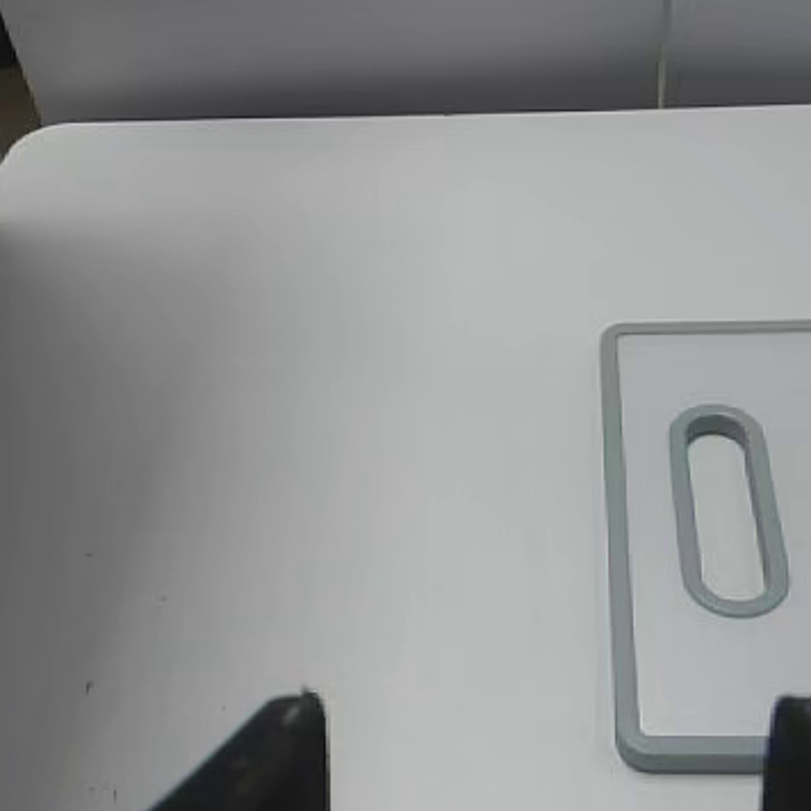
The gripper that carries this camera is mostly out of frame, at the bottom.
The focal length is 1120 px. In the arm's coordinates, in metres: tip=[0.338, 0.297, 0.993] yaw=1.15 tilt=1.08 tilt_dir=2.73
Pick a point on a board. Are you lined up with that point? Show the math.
Board: at (700, 721)
Where the gripper would land, going straight down: below the picture
Error right in the picture ≈ 0.056 m
Error up in the picture ≈ 0.139 m
Picture right, in the arm's axes = (cos(yaw), sin(yaw)) = (cos(1.15), sin(1.15)) = (0.408, 0.913)
Picture up, in the arm's axes = (-sin(yaw), cos(yaw)) = (-0.913, 0.408)
Move = error right * picture right + error up * picture up = 0.056 * (0.408, 0.913) + 0.139 * (-0.913, 0.408) = (-0.104, 0.108) m
Target = tip + move = (0.338, 0.297) + (-0.104, 0.108) = (0.234, 0.405) m
Distance to move = sqrt((-0.104)^2 + 0.108^2) = 0.150 m
Lined up (within 0.02 m)? 0.150 >= 0.02, so no
